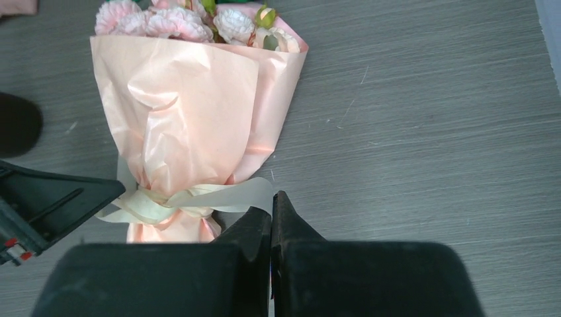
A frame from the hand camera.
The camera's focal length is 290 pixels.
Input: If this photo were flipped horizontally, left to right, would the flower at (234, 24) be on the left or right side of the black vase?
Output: left
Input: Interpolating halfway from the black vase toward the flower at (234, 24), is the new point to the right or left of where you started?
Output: right
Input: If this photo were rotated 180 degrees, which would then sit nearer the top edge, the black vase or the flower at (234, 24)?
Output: the black vase
